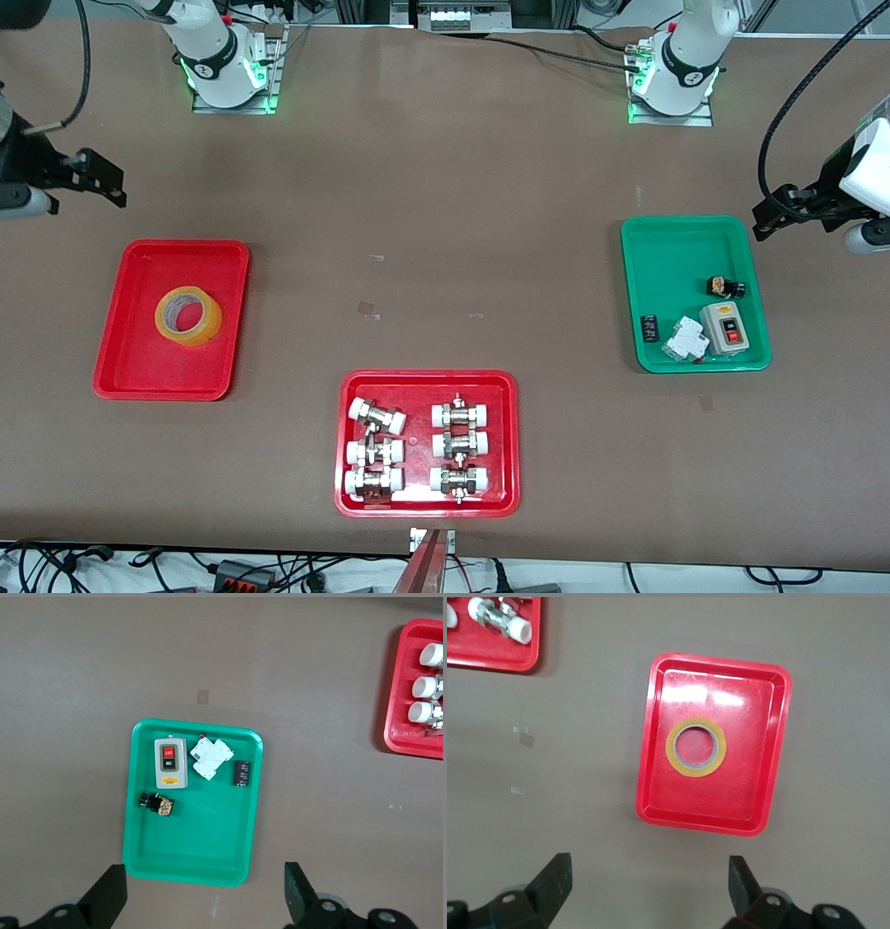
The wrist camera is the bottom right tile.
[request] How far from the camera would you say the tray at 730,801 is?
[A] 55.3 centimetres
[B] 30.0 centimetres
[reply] [A]
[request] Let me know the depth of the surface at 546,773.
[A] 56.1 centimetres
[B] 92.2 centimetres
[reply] [A]
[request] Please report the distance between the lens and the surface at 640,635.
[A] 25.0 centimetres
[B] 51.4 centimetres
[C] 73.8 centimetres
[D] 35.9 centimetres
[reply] [B]
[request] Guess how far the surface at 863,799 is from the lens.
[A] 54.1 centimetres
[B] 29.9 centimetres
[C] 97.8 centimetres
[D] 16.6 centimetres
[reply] [A]
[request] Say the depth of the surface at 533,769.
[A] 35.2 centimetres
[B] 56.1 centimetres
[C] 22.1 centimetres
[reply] [B]
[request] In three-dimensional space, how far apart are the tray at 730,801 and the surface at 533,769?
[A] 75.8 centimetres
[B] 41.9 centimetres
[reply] [B]
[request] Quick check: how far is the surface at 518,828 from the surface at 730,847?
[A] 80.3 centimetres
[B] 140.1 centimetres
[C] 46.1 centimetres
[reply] [C]
